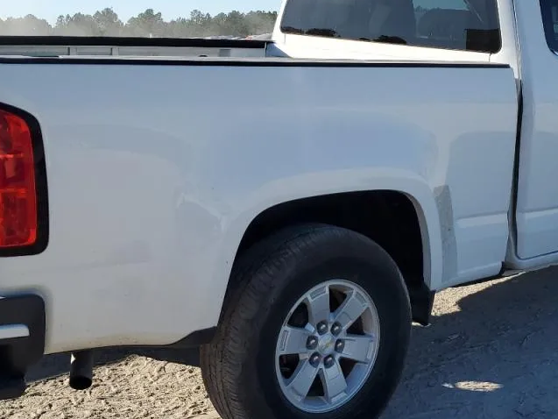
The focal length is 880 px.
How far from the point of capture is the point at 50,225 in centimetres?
265

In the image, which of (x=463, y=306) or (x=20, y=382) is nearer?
(x=20, y=382)

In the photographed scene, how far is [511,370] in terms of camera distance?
4164 millimetres

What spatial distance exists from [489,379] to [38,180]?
2.41 meters

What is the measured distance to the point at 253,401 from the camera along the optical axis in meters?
3.15

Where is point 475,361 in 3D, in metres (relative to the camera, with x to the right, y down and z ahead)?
(0.97, 0.75, 4.29)

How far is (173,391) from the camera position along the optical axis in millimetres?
4047

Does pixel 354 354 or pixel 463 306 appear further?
pixel 463 306

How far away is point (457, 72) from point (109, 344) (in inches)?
69.0

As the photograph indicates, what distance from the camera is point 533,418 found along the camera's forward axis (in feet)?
12.0

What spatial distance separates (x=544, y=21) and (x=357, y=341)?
5.85 feet

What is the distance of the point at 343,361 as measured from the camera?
3.52 metres

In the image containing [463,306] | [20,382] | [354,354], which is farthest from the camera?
[463,306]

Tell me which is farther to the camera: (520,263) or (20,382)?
(520,263)

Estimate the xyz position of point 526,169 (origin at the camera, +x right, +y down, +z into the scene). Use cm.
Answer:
(111, -18, 388)

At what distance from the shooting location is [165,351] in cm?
319

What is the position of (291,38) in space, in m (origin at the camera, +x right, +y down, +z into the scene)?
(0.07, -1.02, 5.18)

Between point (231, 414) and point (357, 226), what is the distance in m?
1.06

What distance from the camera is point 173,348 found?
123 inches

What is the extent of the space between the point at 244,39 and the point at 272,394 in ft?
9.68

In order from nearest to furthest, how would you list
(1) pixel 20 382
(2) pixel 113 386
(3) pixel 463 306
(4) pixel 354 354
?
1. (1) pixel 20 382
2. (4) pixel 354 354
3. (2) pixel 113 386
4. (3) pixel 463 306

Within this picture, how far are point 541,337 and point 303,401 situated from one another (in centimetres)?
177

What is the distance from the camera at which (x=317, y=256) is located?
3.19m
